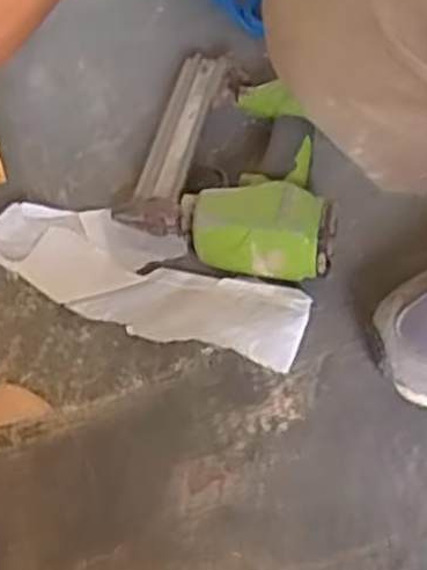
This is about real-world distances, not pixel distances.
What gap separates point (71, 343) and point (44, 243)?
91mm

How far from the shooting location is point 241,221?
1.923 ft

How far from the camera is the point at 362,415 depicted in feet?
1.847

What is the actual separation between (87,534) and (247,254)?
8.54 inches

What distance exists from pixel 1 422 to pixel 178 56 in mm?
408

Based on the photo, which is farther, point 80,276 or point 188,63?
point 188,63

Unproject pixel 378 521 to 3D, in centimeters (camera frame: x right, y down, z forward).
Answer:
(10.3, 14.4, 52.3)

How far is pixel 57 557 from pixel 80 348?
0.457 ft

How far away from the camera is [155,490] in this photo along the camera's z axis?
53.4cm

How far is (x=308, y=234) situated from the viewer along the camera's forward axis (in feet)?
1.918

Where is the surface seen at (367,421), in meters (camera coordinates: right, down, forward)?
(0.104, 0.090, 0.560)

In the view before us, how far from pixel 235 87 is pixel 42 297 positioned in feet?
0.882

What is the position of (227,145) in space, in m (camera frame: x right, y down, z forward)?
(0.012, -0.125, 0.714)

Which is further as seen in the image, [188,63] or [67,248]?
[188,63]

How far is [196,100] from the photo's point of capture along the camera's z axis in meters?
0.712

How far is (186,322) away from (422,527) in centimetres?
20.3

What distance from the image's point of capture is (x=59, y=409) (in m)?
0.561

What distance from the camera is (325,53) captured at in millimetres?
271

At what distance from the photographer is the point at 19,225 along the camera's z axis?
63.8 cm

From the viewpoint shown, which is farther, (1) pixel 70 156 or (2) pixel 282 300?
(1) pixel 70 156

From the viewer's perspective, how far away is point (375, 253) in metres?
0.652

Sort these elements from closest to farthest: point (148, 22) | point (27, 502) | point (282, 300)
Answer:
point (27, 502) < point (282, 300) < point (148, 22)

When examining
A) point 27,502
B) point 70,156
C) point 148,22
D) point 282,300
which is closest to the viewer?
point 27,502
